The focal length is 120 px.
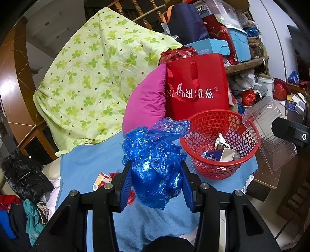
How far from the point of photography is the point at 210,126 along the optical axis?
16.18 inches

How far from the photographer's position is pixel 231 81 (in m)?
1.00

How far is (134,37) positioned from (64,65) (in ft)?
2.54

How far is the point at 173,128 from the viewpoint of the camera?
0.497 ft

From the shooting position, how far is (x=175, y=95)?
1.699 feet

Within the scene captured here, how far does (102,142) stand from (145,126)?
31.27 inches

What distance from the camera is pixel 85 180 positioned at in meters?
0.53

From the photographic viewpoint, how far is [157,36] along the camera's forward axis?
2.117 ft

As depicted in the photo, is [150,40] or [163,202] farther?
[150,40]

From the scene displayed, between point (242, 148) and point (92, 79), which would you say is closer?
point (242, 148)

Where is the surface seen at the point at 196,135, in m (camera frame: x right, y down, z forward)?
(0.151, 0.009, 0.412)

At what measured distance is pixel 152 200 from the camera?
101mm

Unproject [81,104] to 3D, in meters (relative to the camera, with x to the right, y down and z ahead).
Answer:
(-0.701, -0.274, 0.970)

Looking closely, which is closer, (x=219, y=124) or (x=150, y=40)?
(x=219, y=124)

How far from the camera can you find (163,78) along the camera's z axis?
0.49m

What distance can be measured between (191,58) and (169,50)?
0.23 meters

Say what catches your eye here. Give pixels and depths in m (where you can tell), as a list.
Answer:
- blue cloth (90,161): 0.669 m
- red mesh basket (219,143)

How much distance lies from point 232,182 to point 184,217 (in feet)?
0.59
